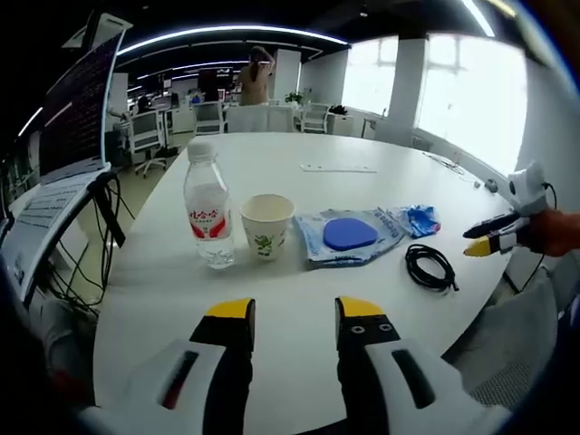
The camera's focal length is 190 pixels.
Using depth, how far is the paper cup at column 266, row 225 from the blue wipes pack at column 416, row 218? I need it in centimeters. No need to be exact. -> 36 centimeters
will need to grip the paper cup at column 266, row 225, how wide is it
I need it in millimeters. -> 61 millimeters
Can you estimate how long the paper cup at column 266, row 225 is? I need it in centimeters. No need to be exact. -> 9 centimeters
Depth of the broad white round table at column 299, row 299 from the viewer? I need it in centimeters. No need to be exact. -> 23 centimeters
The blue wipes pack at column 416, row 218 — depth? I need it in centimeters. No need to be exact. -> 39 centimeters
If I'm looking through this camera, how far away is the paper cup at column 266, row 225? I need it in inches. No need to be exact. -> 9 inches
